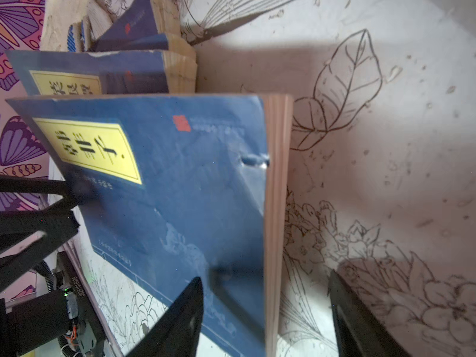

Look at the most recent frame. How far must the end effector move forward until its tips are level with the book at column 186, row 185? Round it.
0.01 metres

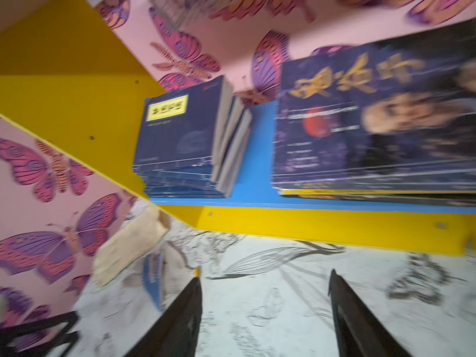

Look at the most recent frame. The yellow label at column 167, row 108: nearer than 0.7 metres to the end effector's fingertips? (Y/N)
Y

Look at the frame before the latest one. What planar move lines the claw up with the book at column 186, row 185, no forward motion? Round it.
left: 0.03 metres / up: 0.05 metres

